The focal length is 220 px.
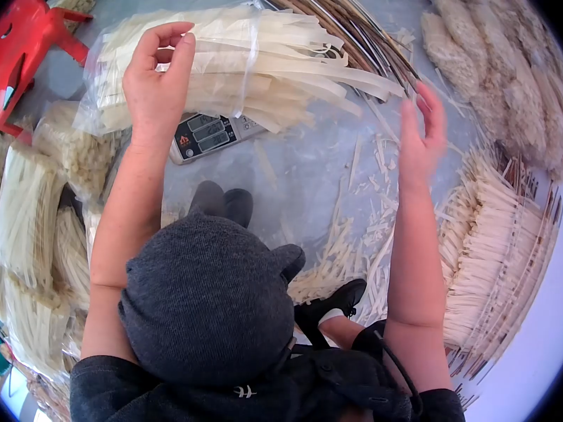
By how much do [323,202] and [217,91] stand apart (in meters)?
0.425

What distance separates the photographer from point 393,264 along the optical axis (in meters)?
0.284

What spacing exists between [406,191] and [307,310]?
555mm

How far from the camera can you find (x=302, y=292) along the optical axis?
64.6 cm

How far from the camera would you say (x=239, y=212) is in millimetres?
533

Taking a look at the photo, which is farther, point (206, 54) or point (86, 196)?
point (86, 196)

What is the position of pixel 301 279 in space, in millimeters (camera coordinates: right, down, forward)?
(60, 206, 632)

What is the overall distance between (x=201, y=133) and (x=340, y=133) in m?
0.374

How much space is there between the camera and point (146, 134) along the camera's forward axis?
163 mm

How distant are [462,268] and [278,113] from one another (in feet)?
3.399

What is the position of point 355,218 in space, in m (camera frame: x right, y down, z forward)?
(0.231, 0.024, 0.644)

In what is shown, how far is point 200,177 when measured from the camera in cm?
51.3

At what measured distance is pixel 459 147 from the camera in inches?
27.31

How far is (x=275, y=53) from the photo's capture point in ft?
0.753

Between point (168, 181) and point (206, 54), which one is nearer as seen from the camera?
point (206, 54)

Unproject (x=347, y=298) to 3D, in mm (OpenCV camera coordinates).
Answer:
(217, 283, 640)

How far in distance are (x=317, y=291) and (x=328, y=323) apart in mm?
120

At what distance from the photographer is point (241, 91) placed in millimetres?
280

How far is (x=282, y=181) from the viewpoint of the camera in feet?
1.839

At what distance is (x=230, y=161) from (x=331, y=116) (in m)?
0.301
